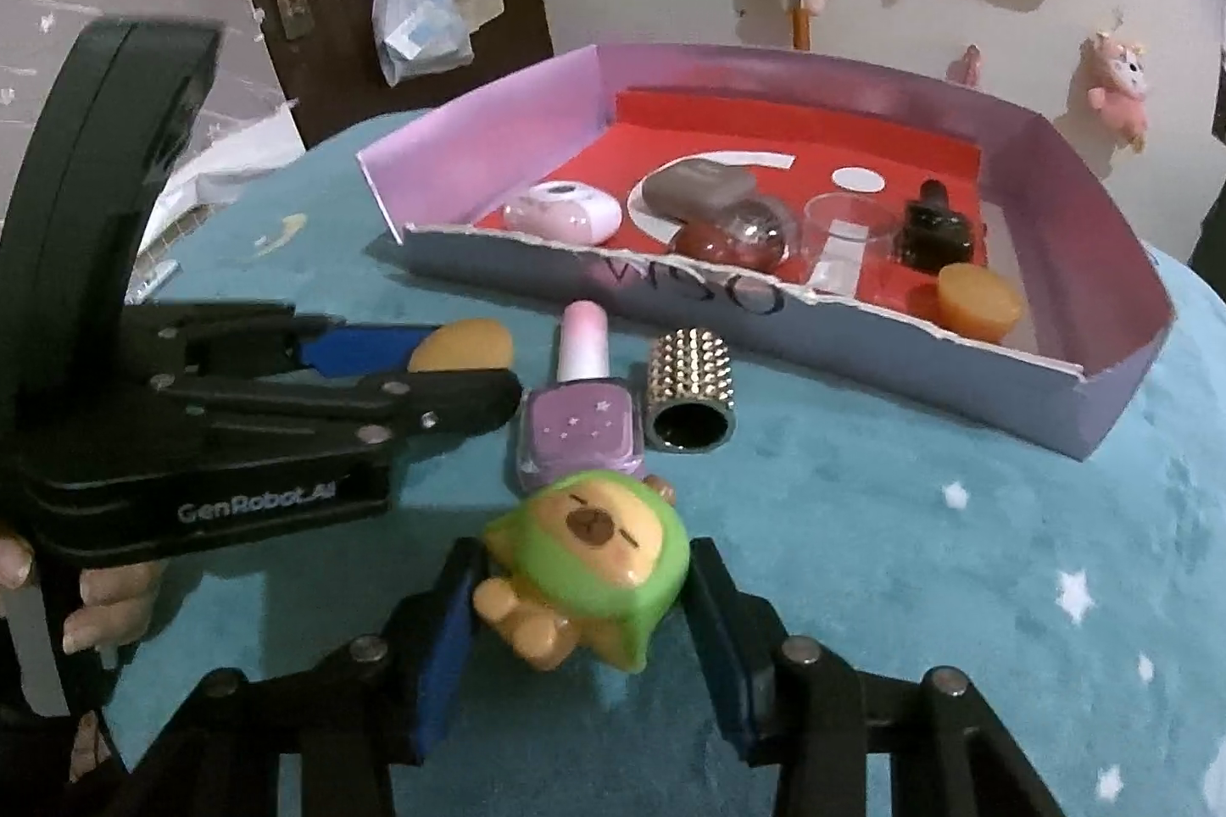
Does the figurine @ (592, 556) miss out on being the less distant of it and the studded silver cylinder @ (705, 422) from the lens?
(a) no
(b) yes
a
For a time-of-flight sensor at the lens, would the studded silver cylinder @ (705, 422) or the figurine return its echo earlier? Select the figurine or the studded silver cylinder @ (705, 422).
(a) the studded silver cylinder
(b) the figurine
b
